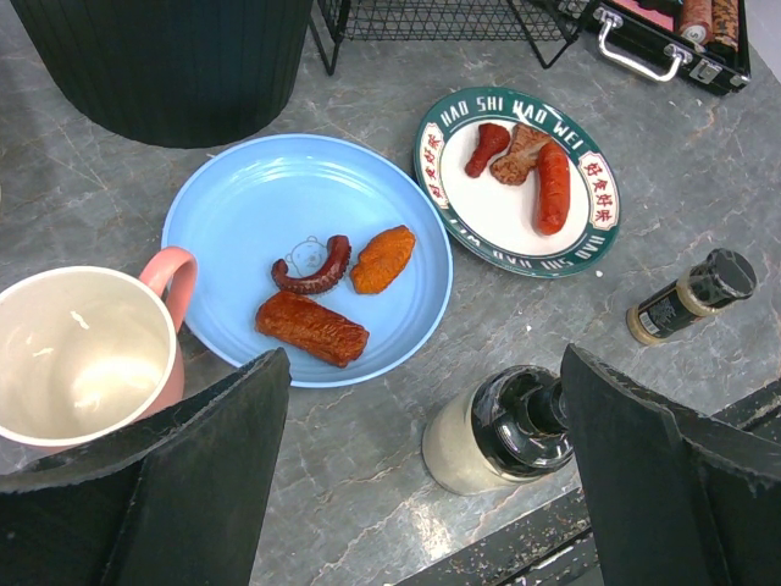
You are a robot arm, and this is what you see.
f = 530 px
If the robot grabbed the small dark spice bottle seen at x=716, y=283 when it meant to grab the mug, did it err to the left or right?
right

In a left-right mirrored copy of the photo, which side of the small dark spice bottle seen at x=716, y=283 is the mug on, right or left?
right

